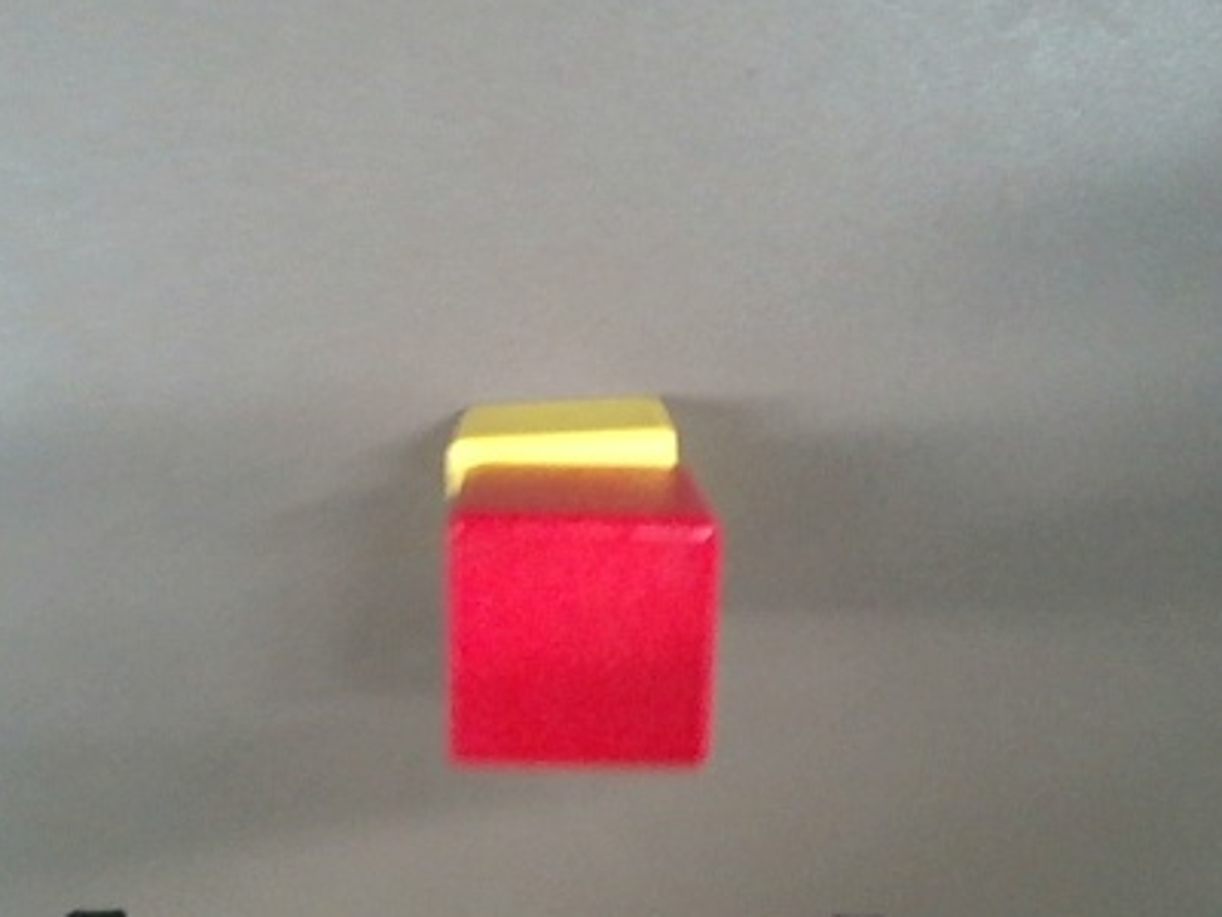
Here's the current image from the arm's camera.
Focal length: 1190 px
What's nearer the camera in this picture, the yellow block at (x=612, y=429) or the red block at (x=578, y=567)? the red block
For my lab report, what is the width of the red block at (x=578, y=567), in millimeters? 48 mm
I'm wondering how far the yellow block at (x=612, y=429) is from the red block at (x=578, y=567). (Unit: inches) 2.3 in
